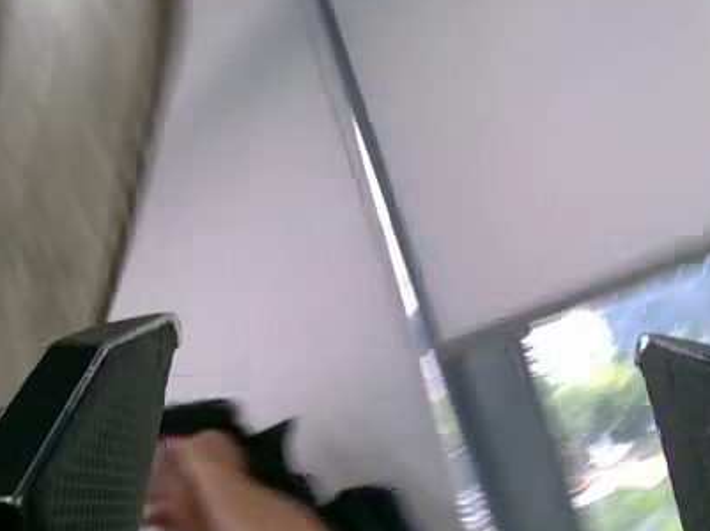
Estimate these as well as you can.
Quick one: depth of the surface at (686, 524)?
~88 mm
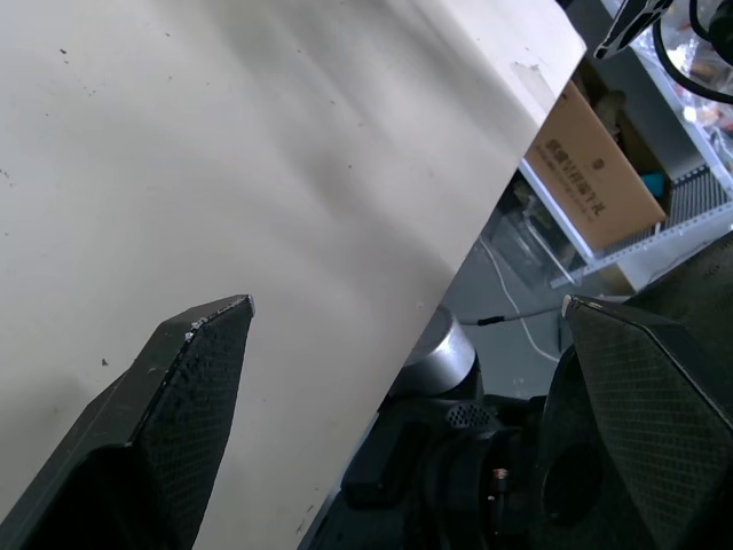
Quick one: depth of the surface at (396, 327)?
~162 mm
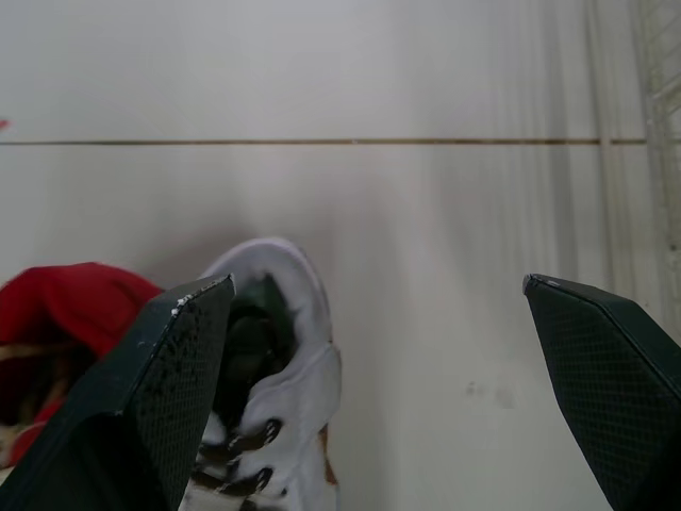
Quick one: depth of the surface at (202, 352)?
~80 mm
